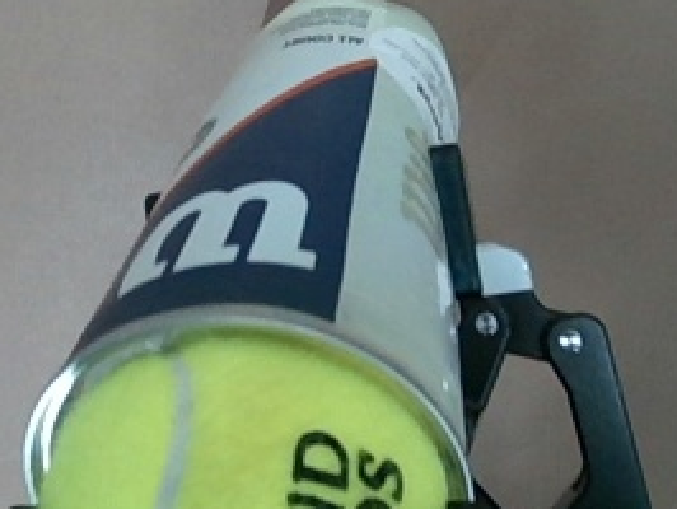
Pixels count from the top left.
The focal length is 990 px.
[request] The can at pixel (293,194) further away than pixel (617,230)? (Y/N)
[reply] N
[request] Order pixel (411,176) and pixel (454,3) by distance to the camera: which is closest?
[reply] pixel (411,176)
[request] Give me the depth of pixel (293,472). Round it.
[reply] 13 cm
